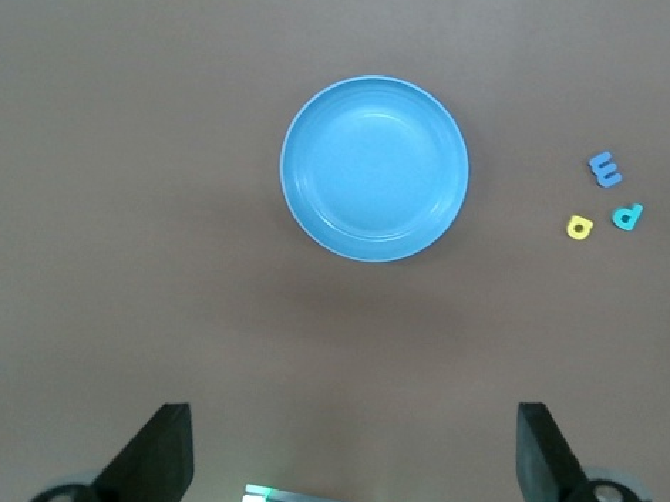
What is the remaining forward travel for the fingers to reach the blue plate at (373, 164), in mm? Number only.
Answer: 439
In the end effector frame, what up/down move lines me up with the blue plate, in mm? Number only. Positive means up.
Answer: 70
